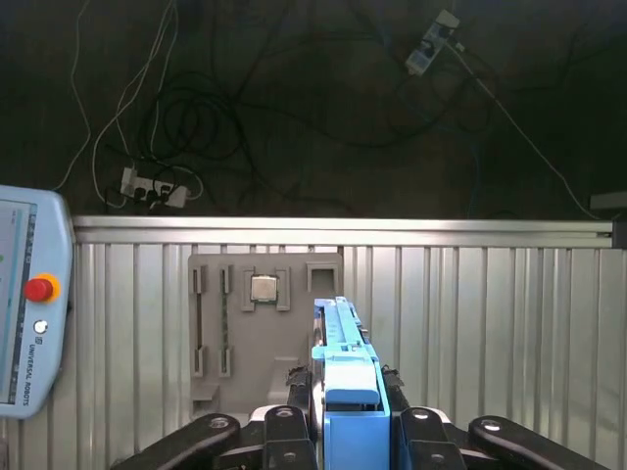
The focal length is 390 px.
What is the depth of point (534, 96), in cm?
136.7
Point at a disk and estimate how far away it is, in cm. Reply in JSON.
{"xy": [345, 385], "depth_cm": 12.5}
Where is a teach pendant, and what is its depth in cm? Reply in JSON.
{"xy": [28, 328], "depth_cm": 48.8}
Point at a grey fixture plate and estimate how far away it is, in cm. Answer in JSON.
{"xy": [257, 324], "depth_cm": 52.0}
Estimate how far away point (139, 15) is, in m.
1.344
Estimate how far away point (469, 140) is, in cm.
136.8
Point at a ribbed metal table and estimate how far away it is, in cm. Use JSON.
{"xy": [490, 324], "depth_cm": 53.4}
